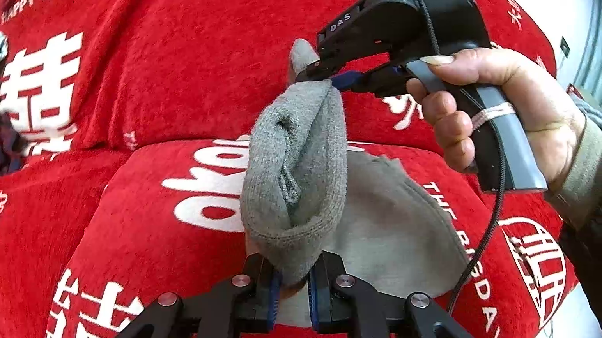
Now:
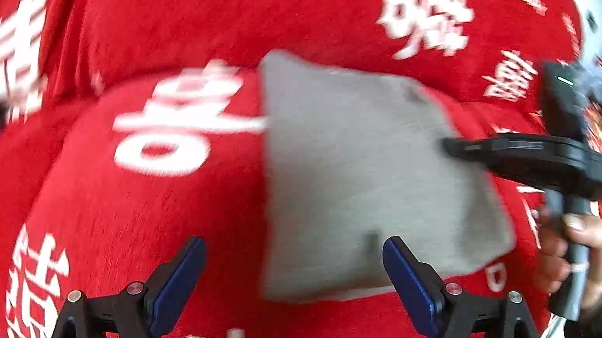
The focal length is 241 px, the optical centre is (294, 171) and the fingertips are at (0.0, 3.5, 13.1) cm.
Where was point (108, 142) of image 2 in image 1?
[159, 197]
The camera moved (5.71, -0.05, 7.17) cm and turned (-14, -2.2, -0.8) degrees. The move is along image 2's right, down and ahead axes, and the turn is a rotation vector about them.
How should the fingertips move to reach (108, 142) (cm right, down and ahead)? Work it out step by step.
Same point in image 1: (159, 197)
Lens distortion: too large to triangulate
Depth ≈ 23.2 cm
Right of the camera ≈ -23.0 cm
Down from the camera ≈ -3.6 cm
From the fingertips = (right, down, depth) − fingertips = (-23.0, -3.6, 23.2) − (0.0, 3.5, 13.1) = (-23.0, -7.1, 10.1) cm
If I closed now, would that point be between the fingertips? no
